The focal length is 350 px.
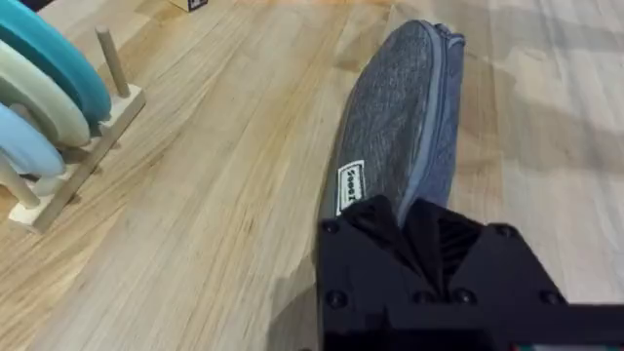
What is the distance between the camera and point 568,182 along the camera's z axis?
1.096 feet

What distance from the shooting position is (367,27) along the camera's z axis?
41.8 centimetres

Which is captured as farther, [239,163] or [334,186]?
[239,163]

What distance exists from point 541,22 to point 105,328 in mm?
631

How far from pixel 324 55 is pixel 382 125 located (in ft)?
0.587

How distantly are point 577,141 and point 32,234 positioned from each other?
48.2cm

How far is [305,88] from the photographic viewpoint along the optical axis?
33.8 centimetres

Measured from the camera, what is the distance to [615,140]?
386 mm

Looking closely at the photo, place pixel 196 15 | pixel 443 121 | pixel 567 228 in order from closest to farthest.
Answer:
pixel 443 121 < pixel 567 228 < pixel 196 15

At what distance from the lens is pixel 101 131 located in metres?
0.249

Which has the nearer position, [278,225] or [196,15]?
[278,225]

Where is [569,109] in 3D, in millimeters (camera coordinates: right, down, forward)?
(296, -79, 402)

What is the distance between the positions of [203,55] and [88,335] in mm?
250

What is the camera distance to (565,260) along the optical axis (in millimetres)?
282

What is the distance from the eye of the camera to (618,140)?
387mm

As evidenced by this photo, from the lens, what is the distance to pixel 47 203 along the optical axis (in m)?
0.214

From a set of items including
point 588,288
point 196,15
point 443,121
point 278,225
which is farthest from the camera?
point 196,15

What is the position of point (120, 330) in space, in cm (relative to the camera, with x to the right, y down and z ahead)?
(-10.5, 8.4, 19.7)

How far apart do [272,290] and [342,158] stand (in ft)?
0.314

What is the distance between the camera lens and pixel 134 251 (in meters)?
0.223

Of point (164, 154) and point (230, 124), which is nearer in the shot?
point (164, 154)

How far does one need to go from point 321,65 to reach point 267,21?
84 mm

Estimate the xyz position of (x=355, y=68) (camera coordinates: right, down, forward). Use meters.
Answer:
(0.048, -0.115, 0.369)
